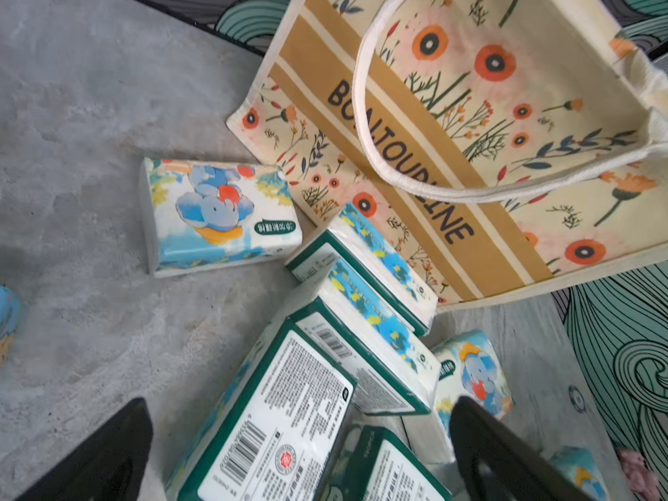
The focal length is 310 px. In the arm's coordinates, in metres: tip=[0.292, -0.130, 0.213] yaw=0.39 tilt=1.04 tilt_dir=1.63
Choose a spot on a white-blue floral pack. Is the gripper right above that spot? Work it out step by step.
White-blue floral pack: pixel (219, 209)
Going straight down, the gripper lands at: (179, 405)
Error right in the image: about 0.000 m
Error up in the image: about 0.147 m
Image right, in the arm's axes = (cos(yaw), sin(yaw)) = (cos(0.39), sin(0.39)) = (0.925, 0.380)
Image up, in the arm's axes = (-sin(yaw), cos(yaw)) = (-0.380, 0.925)
Move = error right * image right + error up * image up = 0.000 * (0.925, 0.380) + 0.147 * (-0.380, 0.925) = (-0.056, 0.136) m
Goal = tip + move = (0.292, -0.130) + (-0.056, 0.136) = (0.236, 0.006) m
Distance to move = sqrt((-0.056)^2 + 0.136^2) = 0.147 m
Lined up (within 0.02 m)? 0.147 >= 0.02, so no
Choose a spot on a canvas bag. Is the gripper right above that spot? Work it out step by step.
Canvas bag: pixel (511, 97)
Going straight down, the gripper lands at: (179, 405)
Error right in the image: about 0.184 m
Error up in the image: about 0.205 m
Image right, in the arm's axes = (cos(yaw), sin(yaw)) = (cos(0.39), sin(0.39)) = (0.925, 0.380)
Image up, in the arm's axes = (-sin(yaw), cos(yaw)) = (-0.380, 0.925)
Move = error right * image right + error up * image up = 0.184 * (0.925, 0.380) + 0.205 * (-0.380, 0.925) = (0.092, 0.260) m
Goal = tip + move = (0.292, -0.130) + (0.092, 0.260) = (0.384, 0.130) m
Distance to move = sqrt(0.092^2 + 0.260^2) = 0.276 m
Lined up (within 0.02 m)? 0.276 >= 0.02, so no
